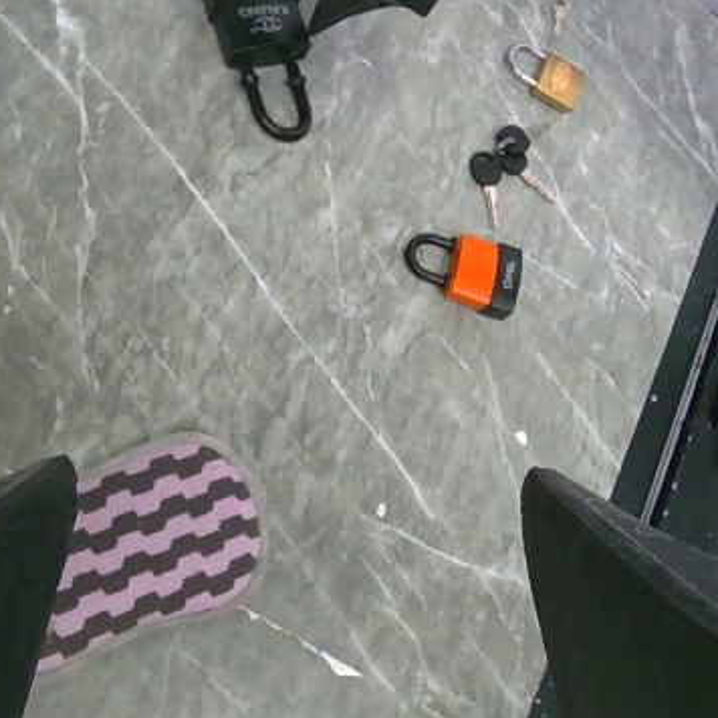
**Question:** How much length does the orange padlock at (485, 269) have? Tell me briefly.
**Answer:** I'd guess 73 mm.

**Question:** Can you estimate how wide the orange padlock at (485, 269) actually is? Tell me briefly.
**Answer:** It's about 42 mm across.

**Question:** I'd like the distance from the camera to the key at (485, 168). Tell me briefly.
**Answer:** The depth is 525 mm.

**Question:** distance from camera to the orange padlock at (485, 269)? Tell me briefly.
**Answer:** It's roughly 483 mm from the lens.

